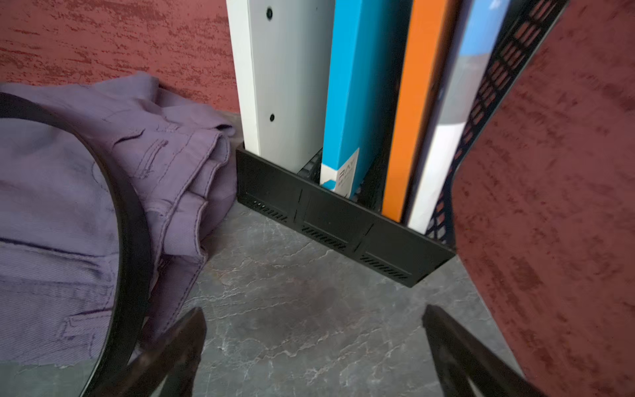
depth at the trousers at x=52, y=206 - 19 cm
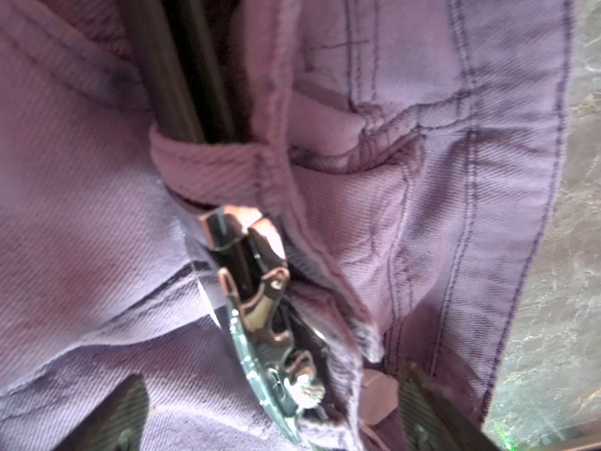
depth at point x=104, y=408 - 7 cm
